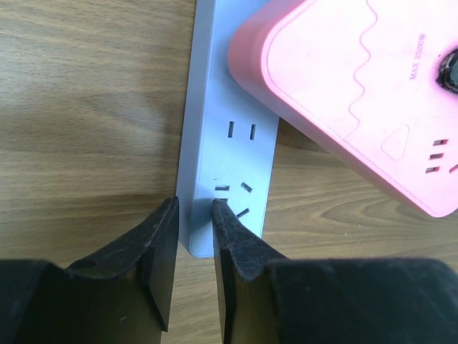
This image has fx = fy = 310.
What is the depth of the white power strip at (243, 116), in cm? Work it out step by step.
True span ≈ 4.7 cm
Endpoints: (185, 110), (278, 120)
Span in pixels = sqrt((278 - 185)^2 + (120 - 110)^2) = 94 px
Distance = focal length * true span / span in pixels = 310 * 4.7 / 94 = 15.5 cm
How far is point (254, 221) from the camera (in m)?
0.165
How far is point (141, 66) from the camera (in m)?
0.150
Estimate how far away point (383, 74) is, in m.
0.110
